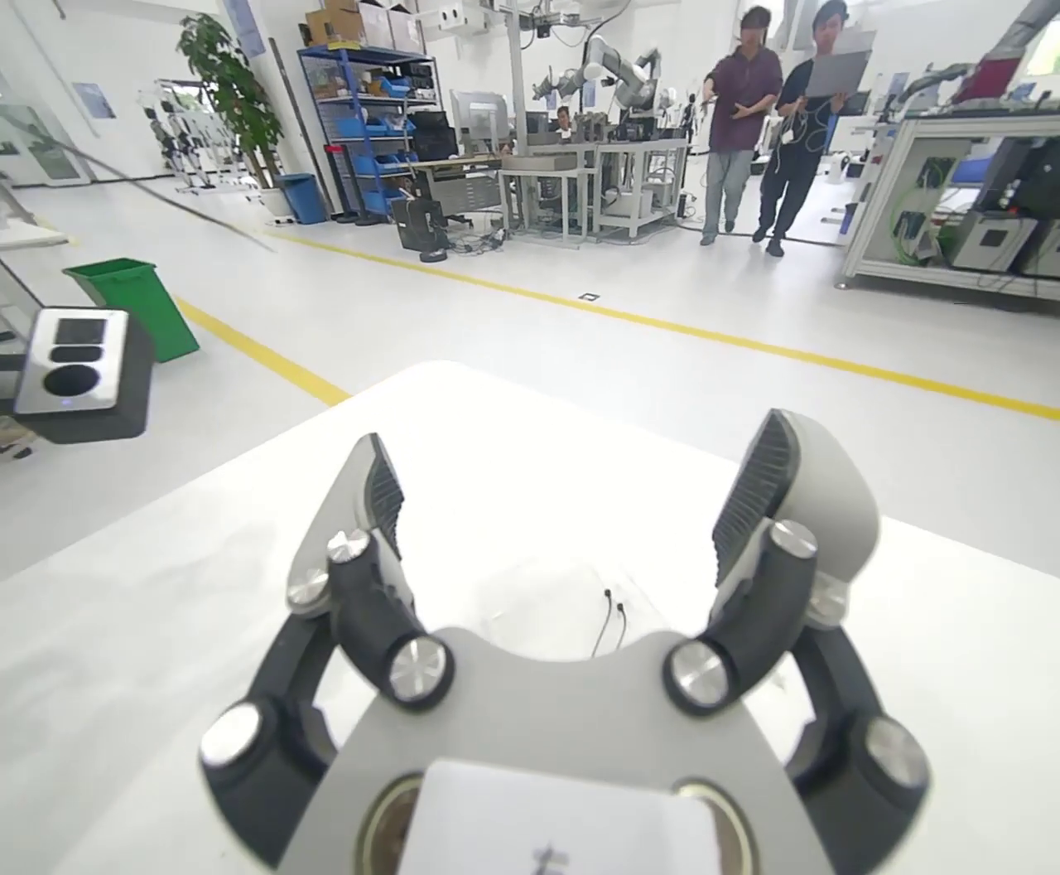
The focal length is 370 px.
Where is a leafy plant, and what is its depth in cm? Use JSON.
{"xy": [215, 59], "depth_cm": 357.5}
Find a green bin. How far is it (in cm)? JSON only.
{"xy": [145, 292], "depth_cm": 175.7}
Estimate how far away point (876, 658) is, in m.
0.240
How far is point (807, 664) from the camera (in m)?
0.072
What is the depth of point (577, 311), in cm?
235.8
